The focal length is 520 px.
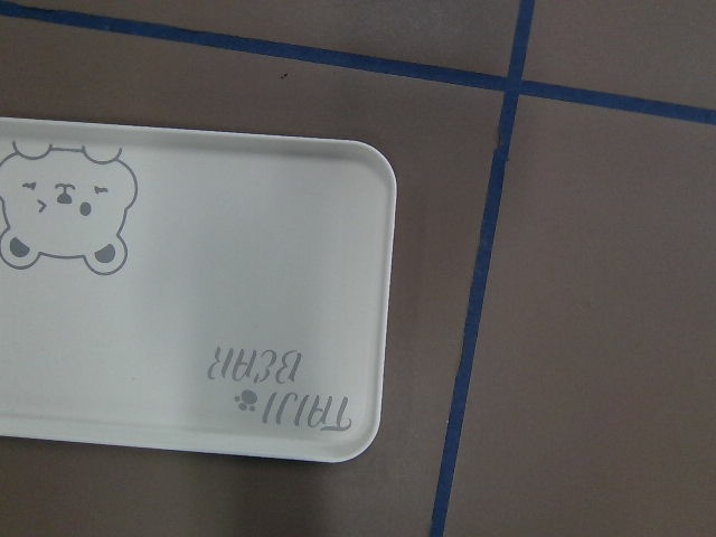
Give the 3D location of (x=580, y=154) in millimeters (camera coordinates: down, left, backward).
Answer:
(-79, -155, -363)

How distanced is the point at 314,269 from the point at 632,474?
273 millimetres

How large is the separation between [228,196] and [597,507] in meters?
0.347

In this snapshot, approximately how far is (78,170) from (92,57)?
0.080 metres

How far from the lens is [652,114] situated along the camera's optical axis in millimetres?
362

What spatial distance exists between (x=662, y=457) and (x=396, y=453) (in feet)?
0.629

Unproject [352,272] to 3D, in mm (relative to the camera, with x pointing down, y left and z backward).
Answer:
(4, 5, -367)

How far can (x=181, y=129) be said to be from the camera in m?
0.364

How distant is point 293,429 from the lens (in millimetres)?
372

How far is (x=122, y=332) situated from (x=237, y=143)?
158mm

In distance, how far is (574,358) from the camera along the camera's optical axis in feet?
1.210

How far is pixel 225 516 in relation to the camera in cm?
37.6

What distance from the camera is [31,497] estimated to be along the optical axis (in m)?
0.377

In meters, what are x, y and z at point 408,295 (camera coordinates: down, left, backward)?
(0.021, -0.035, -0.368)

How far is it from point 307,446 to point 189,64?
0.930ft

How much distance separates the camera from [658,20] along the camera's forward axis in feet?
1.178

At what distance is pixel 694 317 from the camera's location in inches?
14.45

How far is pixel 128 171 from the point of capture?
366mm
